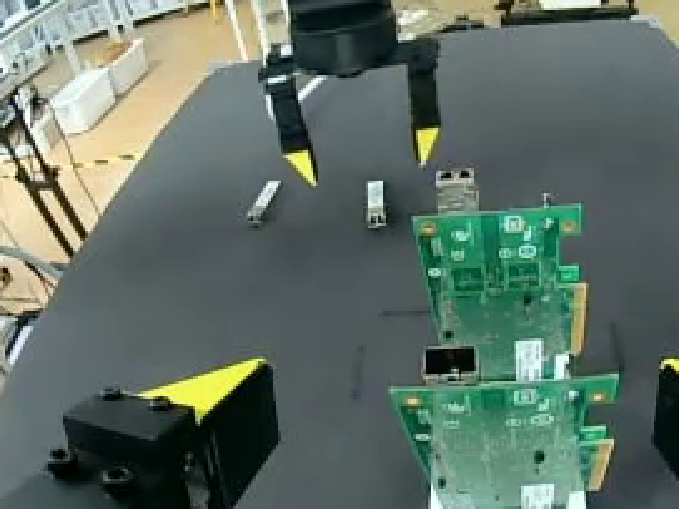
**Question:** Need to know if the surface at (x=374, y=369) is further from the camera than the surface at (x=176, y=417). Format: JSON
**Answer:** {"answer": true}

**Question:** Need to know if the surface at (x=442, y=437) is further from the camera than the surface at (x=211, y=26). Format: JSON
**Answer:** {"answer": false}

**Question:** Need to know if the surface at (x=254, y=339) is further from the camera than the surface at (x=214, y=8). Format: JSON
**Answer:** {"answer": false}

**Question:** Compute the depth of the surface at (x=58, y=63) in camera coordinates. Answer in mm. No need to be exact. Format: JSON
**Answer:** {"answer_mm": 4061}

